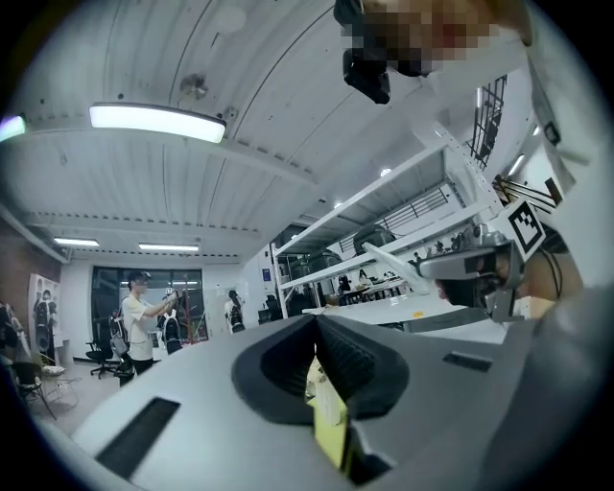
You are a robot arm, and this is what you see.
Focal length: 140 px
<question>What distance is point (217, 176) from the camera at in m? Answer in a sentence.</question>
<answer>Its depth is about 1.64 m.</answer>
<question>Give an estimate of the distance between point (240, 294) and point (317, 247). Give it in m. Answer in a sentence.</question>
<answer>I get 3.35 m.</answer>
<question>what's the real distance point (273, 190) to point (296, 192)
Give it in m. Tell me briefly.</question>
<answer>Just about 0.39 m.</answer>
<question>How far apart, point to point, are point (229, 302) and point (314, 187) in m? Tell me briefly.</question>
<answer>About 3.13 m.</answer>
